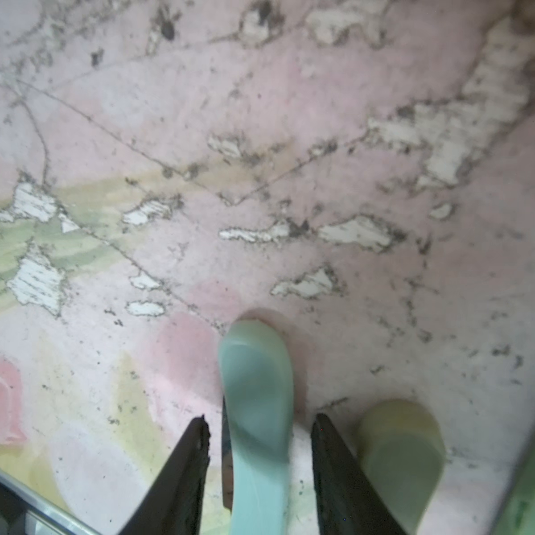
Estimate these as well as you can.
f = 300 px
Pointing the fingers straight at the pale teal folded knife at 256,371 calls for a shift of 0.0 centimetres left and 2.2 centimetres up.
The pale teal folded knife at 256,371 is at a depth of 8.7 centimetres.
